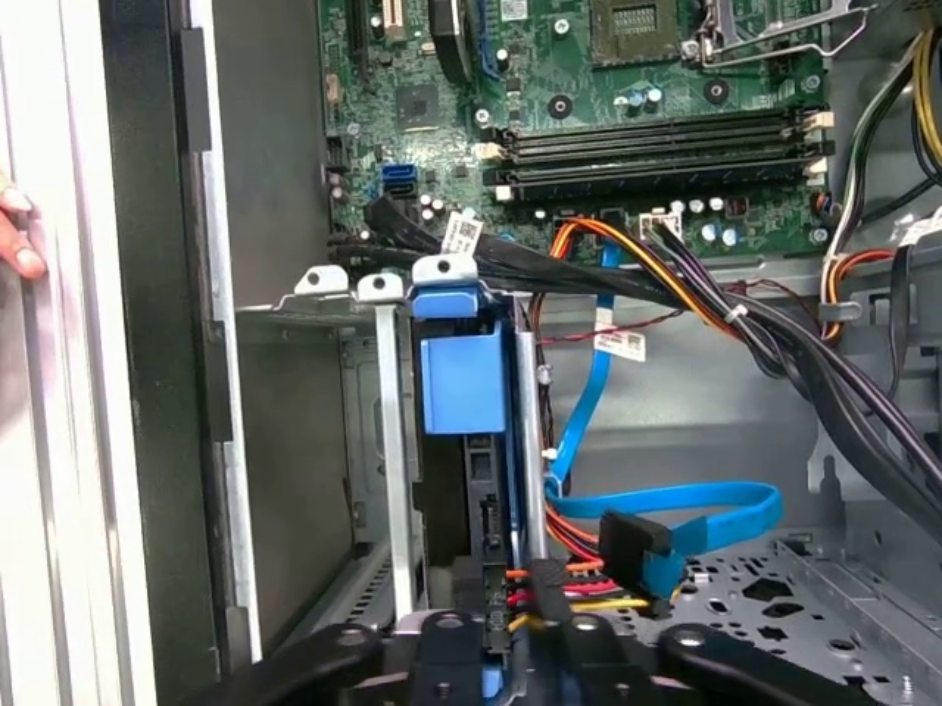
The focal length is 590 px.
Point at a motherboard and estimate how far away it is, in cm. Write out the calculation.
Location: (524, 116)
Endpoints: (328, 128), (823, 128)
Apparent size = 823 - 328 = 495 px
Real size ~ 23.8 cm
Depth = focal length * real size / apparent size = 590 * 23.8 / 495 = 28.4 cm
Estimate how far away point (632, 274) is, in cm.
24.3
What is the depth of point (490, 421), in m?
0.16
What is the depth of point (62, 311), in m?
0.34
